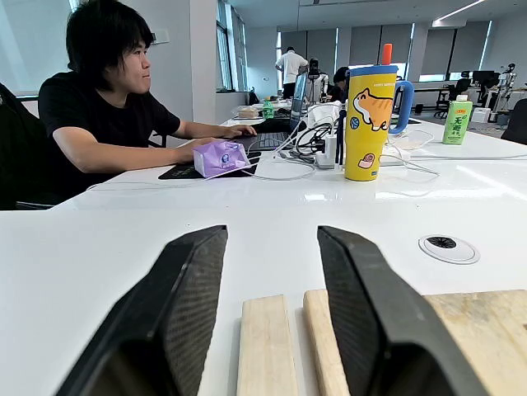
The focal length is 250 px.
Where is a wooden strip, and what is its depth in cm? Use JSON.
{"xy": [266, 365], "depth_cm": 15.4}
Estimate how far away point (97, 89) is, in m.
0.78
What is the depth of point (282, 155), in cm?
78.2
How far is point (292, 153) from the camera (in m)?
0.76
